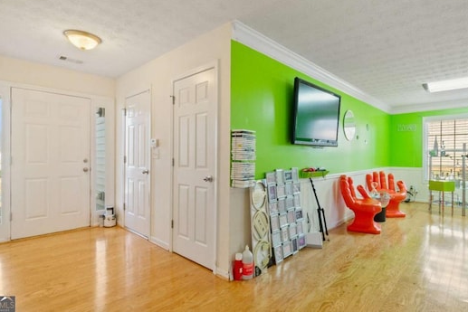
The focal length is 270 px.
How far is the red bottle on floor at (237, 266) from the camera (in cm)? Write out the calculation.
Edge pixels: (238, 252), (237, 280)
Real span ≈ 27.1 cm
Span in the image = sqrt((238 - 237)^2 + (280 - 252)^2) = 28 px
Distance from the camera = focal length * real span / span in the image = 270 * 27.1 / 28 = 261.3 cm
